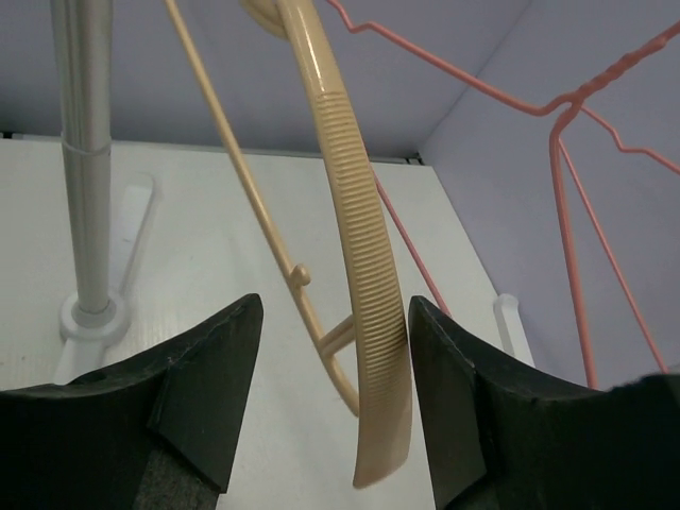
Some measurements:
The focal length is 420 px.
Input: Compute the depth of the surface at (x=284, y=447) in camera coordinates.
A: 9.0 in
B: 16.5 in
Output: B
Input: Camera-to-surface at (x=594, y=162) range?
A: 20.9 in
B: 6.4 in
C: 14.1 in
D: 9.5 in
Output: A
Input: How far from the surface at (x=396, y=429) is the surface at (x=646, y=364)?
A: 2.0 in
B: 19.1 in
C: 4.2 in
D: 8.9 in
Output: B
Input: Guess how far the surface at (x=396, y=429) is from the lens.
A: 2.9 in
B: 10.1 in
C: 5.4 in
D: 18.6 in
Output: C
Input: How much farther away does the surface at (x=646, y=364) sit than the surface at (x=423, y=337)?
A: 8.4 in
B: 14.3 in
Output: B
